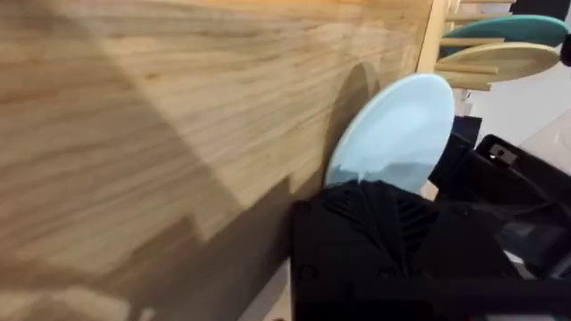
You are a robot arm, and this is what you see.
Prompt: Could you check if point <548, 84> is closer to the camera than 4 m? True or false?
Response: true

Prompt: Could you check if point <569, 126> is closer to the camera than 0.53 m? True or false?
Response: true

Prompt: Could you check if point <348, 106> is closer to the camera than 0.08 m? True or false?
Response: false

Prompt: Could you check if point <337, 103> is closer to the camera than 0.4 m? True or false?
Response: true

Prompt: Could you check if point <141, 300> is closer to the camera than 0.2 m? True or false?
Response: true

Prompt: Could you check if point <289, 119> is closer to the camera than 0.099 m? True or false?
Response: false

